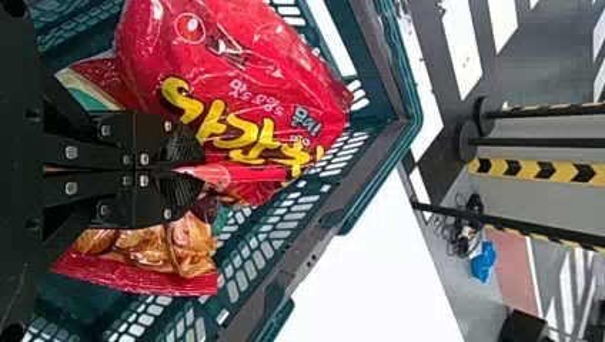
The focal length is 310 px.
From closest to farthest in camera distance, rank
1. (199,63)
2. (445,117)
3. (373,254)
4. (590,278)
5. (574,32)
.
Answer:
(199,63), (373,254), (445,117), (574,32), (590,278)

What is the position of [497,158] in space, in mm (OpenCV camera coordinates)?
(1439, -79, 2272)

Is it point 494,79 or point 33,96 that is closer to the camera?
point 33,96

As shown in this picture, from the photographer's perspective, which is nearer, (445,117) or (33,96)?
(33,96)

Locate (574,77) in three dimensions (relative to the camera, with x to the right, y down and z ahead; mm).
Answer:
(3559, -1208, 4019)

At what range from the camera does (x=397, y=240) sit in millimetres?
537

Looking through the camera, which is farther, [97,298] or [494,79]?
[494,79]

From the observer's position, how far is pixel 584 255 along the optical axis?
5399 millimetres

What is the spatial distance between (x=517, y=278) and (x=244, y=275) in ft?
13.764

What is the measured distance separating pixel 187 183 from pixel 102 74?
0.305 feet

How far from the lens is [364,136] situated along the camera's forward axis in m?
0.308

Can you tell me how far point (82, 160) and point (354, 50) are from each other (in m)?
0.217

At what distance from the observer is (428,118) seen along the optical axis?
6.584 ft

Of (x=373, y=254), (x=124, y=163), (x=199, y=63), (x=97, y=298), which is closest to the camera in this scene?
(x=124, y=163)

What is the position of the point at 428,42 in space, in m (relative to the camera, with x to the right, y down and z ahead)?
(0.778, -0.789, 1.898)

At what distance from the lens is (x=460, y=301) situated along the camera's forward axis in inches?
101.69

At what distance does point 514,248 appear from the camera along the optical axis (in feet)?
10.636

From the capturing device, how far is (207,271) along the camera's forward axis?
236 millimetres

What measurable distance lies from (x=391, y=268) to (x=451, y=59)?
200.8cm

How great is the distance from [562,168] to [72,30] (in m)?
2.518

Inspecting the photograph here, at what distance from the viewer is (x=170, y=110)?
20.0cm

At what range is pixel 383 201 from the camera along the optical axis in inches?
19.77

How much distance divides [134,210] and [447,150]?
2.339 metres
